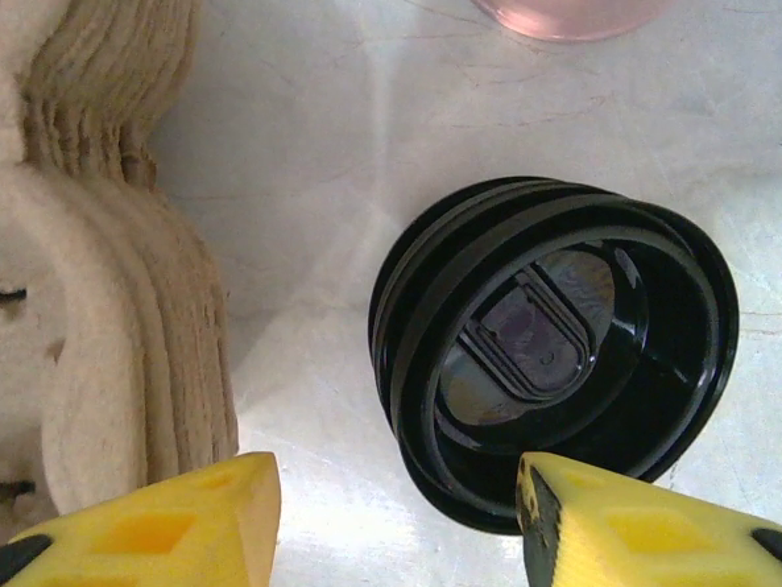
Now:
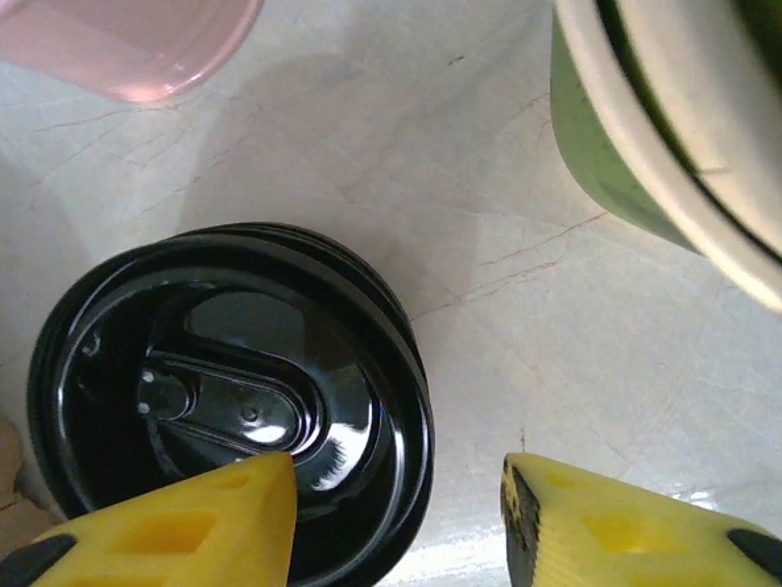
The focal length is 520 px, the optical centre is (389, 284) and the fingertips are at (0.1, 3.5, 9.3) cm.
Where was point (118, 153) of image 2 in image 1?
[456, 60]
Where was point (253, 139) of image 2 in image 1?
[592, 117]
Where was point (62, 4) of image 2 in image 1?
out of view
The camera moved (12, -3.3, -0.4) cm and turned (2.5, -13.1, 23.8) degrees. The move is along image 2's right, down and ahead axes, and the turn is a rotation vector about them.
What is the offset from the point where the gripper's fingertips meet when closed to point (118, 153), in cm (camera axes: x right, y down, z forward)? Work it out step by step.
Match in image 1: (456, 60)
Lens distortion: small
With the camera's turn undone = (456, 60) rotated by (-2.5, 13.1, -23.8) degrees = (481, 46)
Parallax in x = 481 - 118 = 363 px
Pixels from centre = 481 - 389 = 92 px
Depth = (focal length × move right - pixels from centre × move ahead) / parallax = (520 × 12 - 92 × (-0.4)) / 363 = (6240 - (-36.8)) / 363 = 6276.8 / 363 = 17.3 cm
Right of the camera = (x - centre x) × depth / focal length = (118 - 389) × 17.3 / 520 = -9.0 cm
Down from the camera = (y - centre y) × depth / focal length = (153 - 284) × 17.3 / 520 = -4.4 cm
From the fingertips = (right, down, depth) - fingertips = (-9.0, -4.4, 17.3) - (0.1, 3.5, 9.3) = (-9.1, -7.9, 8.0) cm
Is that point where the fingertips would close? no
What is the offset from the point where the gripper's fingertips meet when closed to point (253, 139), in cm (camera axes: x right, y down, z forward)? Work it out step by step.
Match in image 1: (592, 117)
Lens distortion: small
With the camera's turn undone = (592, 117) rotated by (-2.5, 13.1, -23.8) degrees = (643, 26)
Parallax in x = 643 - 253 = 390 px
Pixels from centre = 643 - 389 = 254 px
Depth = (focal length × move right - pixels from centre × move ahead) / parallax = (520 × 12 - 254 × (-0.4)) / 390 = (6240 - (-101.6)) / 390 = 6341.6 / 390 = 16.3 cm
Right of the camera = (x - centre x) × depth / focal length = (253 - 389) × 16.3 / 520 = -4.3 cm
Down from the camera = (y - centre y) × depth / focal length = (139 - 284) × 16.3 / 520 = -4.5 cm
From the fingertips = (right, down, depth) - fingertips = (-4.3, -4.5, 16.3) - (0.1, 3.5, 9.3) = (-4.4, -8.0, 7.0) cm
Is that point where the fingertips would close? no
